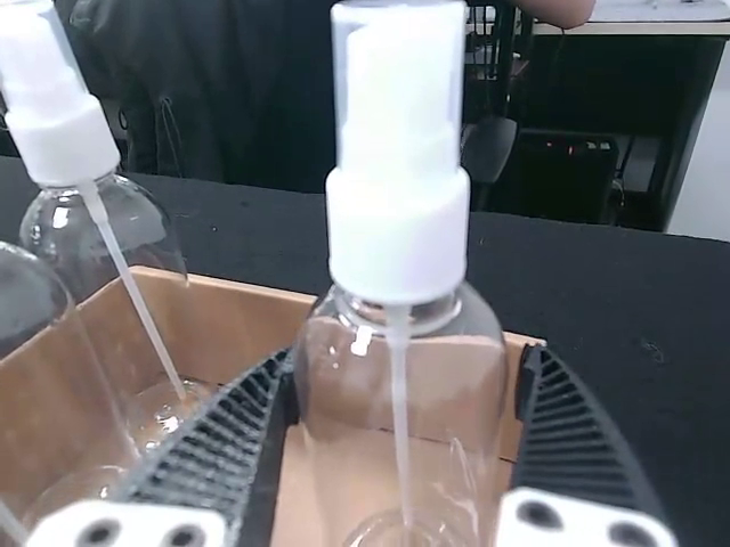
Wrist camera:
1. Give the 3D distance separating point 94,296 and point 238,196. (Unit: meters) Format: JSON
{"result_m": 0.212}
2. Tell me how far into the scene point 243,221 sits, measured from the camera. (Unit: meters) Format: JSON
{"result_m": 0.324}
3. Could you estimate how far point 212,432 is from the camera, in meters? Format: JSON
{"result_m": 0.097}
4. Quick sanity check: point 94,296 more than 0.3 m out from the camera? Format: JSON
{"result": false}
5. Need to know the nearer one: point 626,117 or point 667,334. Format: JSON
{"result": "point 667,334"}
